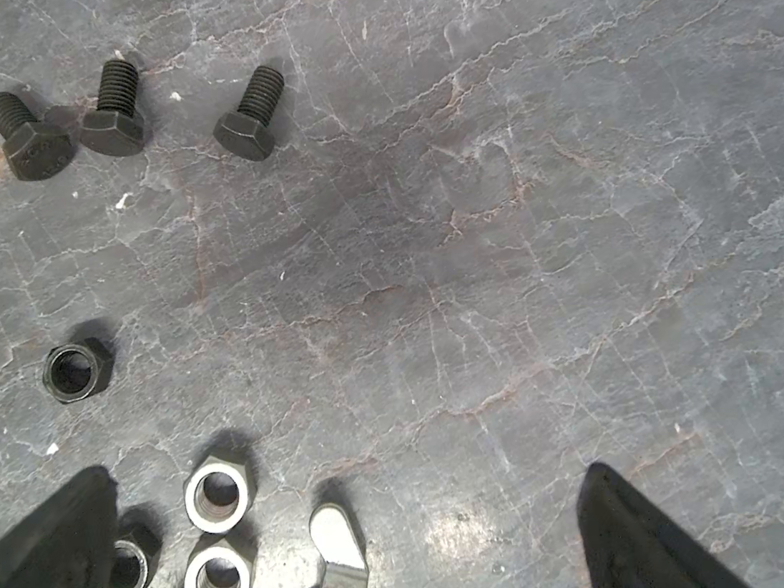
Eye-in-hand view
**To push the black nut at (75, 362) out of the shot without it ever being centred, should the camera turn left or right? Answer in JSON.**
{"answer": "right"}

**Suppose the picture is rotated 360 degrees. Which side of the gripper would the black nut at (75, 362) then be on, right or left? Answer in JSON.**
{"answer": "left"}

